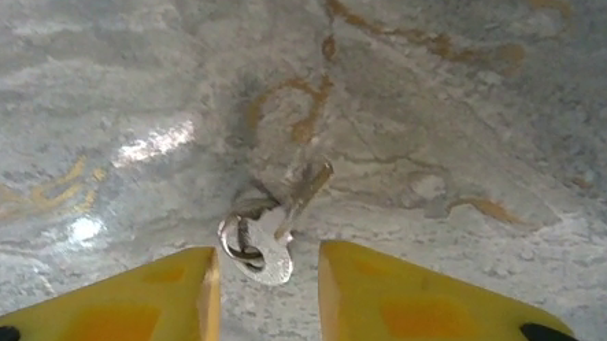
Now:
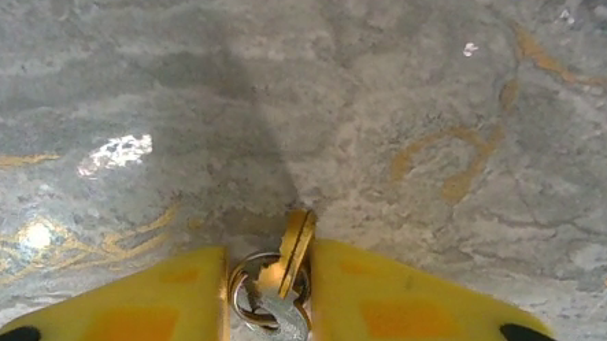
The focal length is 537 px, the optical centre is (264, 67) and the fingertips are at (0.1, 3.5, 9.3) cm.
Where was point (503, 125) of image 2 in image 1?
[330, 75]
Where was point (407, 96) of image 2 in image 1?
[247, 55]
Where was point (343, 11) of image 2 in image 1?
out of view
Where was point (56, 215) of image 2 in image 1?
out of view
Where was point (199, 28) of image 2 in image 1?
[72, 9]
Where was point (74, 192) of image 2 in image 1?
[2, 152]
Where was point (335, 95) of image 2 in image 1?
[188, 57]
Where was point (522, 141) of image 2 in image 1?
[350, 88]
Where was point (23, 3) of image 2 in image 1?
out of view
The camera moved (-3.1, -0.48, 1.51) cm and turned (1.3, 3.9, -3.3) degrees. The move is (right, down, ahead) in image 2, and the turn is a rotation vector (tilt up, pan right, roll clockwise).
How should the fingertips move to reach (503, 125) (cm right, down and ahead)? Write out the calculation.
Match in image 1: (330, 75)
Lens distortion: small
Without the rotation = (330, 75) rotated by (-1.3, -3.9, 3.3) degrees = (292, 90)
Disparity in x = 292 − 503 = -211 px
Pixels from centre = 292 − 264 = 28 px
Depth = (focal length × move right − pixels from centre × move ahead) ÷ disparity = (537 × (-3.1) − 28 × 1.51) ÷ (-211) = (-1664.7 − 42.28) ÷ (-211) = -1706.98 ÷ (-211) = 8.1 cm
Right of the camera = (x − centre x) × depth ÷ focal length = (503 − 264) × 8.1 ÷ 537 = 3.6 cm
Down from the camera = (y − centre y) × depth ÷ focal length = (125 − 67) × 8.1 ÷ 537 = 0.9 cm
From the fingertips = (right, down, depth) − fingertips = (3.6, 0.9, 8.1) − (0.1, 3.5, 9.3) = (3.5, -2.6, -1.2) cm
Would the fingertips close on that exact spot? no
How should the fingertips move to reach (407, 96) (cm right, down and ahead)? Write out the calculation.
Match in image 1: (247, 55)
Lens distortion: small
Without the rotation = (247, 55) rotated by (-1.3, -3.9, 3.3) degrees = (211, 65)
Disparity in x = 211 − 407 = -196 px
Pixels from centre = 211 − 264 = -53 px
Depth = (focal length × move right − pixels from centre × move ahead) ÷ disparity = (537 × (-3.1) − (-53) × 1.51) ÷ (-196) = (-1664.7 − (-80.03)) ÷ (-196) = -1584.67 ÷ (-196) = 8.1 cm
Right of the camera = (x − centre x) × depth ÷ focal length = (407 − 264) × 8.1 ÷ 537 = 2.2 cm
Down from the camera = (y − centre y) × depth ÷ focal length = (96 − 67) × 8.1 ÷ 537 = 0.4 cm
From the fingertips = (right, down, depth) − fingertips = (2.2, 0.4, 8.1) − (0.1, 3.5, 9.3) = (2.1, -3.1, -1.2) cm
Would the fingertips close on that exact spot? no
